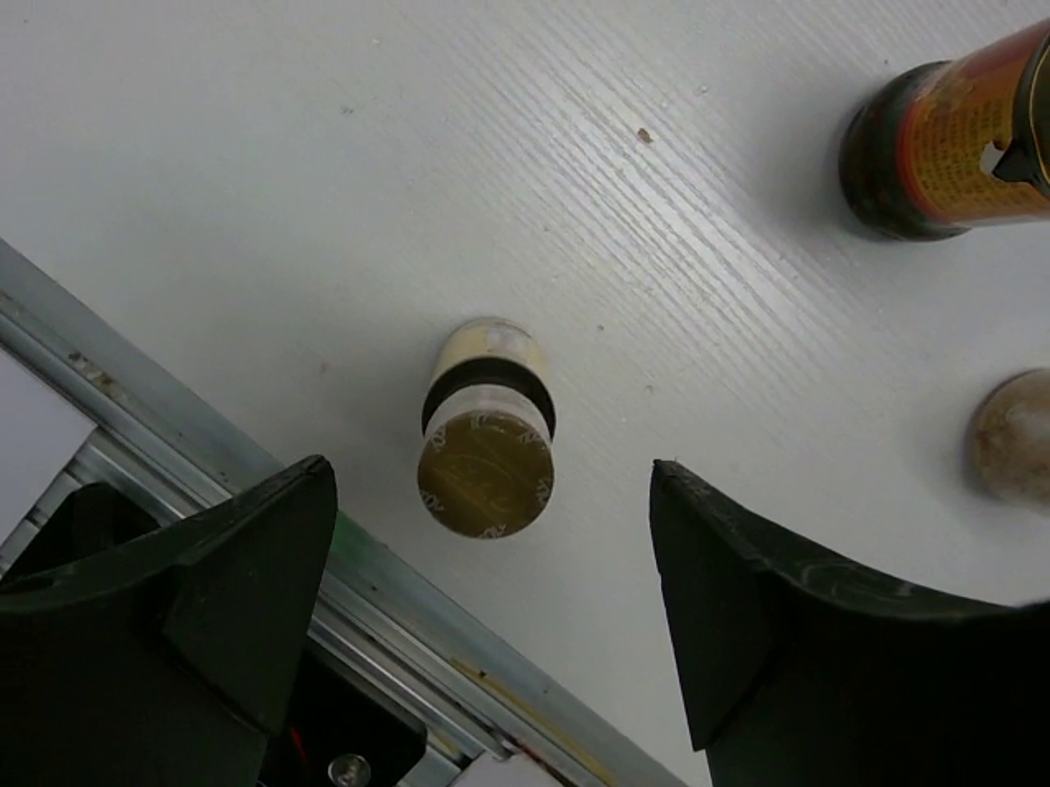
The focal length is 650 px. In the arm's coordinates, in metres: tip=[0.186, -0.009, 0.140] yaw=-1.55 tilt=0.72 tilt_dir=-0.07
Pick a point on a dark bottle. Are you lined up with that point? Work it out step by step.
Dark bottle: pixel (945, 154)
Going straight down, the gripper lands at: (489, 472)
Offset right in the image: about 0.145 m
Offset up in the image: about 0.084 m
Image right, in the arm's axes = (cos(yaw), sin(yaw)) = (cos(-1.55), sin(-1.55)) = (0.021, -1.000)
Image up, in the arm's axes = (-sin(yaw), cos(yaw)) = (1.000, 0.021)
Move = offset right * image right + offset up * image up = 0.145 * (0.021, -1.000) + 0.084 * (1.000, 0.021) = (0.087, -0.143) m
Target = tip + move = (0.186, -0.009) + (0.087, -0.143) = (0.273, -0.152) m
Length of the move = sqrt(0.087^2 + (-0.143)^2) = 0.167 m
Lined up (within 0.02 m)? 0.167 >= 0.02, so no
